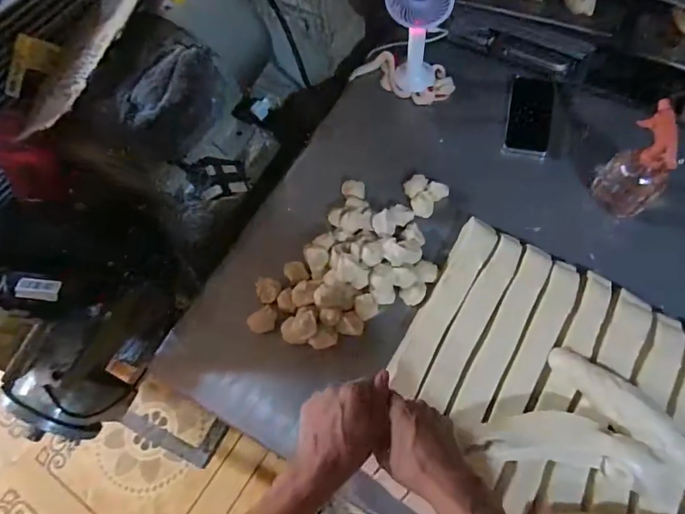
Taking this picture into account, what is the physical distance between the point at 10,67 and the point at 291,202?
0.45 meters

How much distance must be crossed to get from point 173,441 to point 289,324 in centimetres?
77.9

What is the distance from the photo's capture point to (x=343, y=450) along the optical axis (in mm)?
482

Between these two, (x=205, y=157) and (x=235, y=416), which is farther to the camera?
(x=205, y=157)

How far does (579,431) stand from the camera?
563mm

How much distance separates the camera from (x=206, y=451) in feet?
4.00

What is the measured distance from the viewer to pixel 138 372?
950 millimetres

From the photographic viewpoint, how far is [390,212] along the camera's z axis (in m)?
0.74

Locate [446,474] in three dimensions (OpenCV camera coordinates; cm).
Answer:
(10.4, 21.4, 45.6)

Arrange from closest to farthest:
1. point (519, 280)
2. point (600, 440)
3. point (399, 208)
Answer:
point (600, 440) → point (519, 280) → point (399, 208)

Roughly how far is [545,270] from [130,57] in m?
0.70

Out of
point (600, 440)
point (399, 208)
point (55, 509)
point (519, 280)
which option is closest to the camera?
point (600, 440)

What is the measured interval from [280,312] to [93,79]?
0.43 metres

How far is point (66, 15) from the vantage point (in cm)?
73.6

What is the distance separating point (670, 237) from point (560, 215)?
0.534 feet

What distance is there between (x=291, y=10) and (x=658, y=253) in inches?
30.76

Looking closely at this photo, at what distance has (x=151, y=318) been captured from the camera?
81.6 cm

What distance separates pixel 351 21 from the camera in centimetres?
93.0

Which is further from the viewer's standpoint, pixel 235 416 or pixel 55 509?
pixel 55 509

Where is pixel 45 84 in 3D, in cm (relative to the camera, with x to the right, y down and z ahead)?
(-43.1, -25.4, 67.7)

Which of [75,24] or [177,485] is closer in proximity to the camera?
[75,24]

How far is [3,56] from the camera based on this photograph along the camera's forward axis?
67.6cm

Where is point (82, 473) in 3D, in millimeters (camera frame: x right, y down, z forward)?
(-737, 614, 1388)
